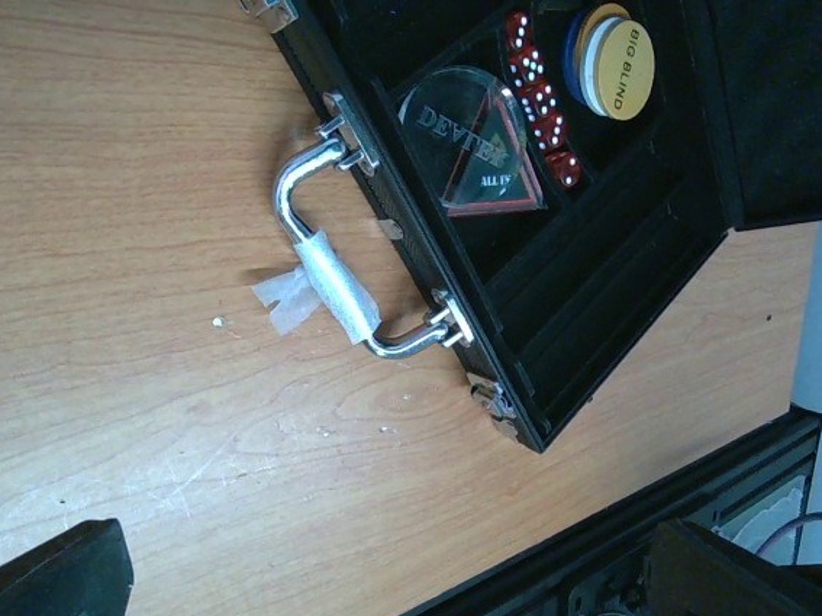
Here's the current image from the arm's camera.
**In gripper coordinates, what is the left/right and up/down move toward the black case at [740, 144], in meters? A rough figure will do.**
right: 0.21 meters, then up: 0.04 meters

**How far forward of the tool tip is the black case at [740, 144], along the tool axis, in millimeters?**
290 millimeters

